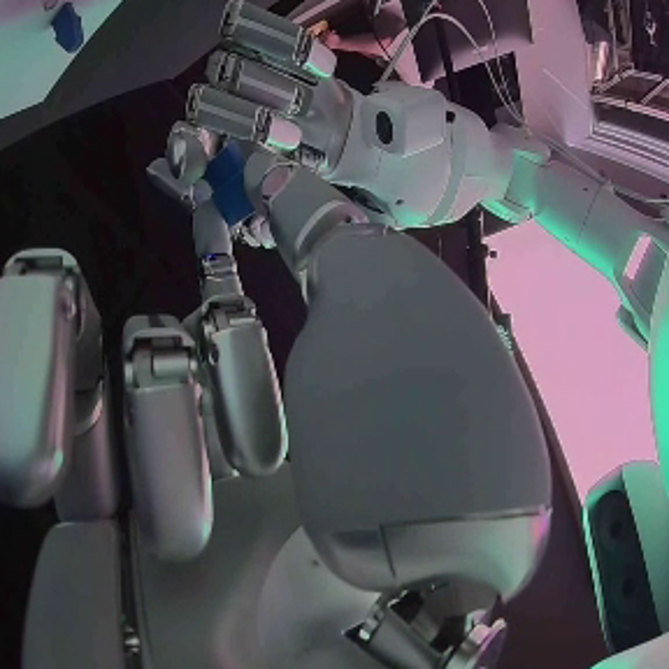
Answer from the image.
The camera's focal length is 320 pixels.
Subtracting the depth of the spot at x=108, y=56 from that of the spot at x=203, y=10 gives 6.3 centimetres.
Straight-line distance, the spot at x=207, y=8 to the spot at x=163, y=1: 12.0 centimetres.
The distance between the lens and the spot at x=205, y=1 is 25.7 centimetres.
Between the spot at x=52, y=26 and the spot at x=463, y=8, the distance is 147.2 centimetres.
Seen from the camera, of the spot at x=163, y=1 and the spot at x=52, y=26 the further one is the spot at x=163, y=1.
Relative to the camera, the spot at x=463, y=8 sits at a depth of 96.7 centimetres.
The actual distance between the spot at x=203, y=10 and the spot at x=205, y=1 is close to 3.0 centimetres.
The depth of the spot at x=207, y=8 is 28.4 centimetres.
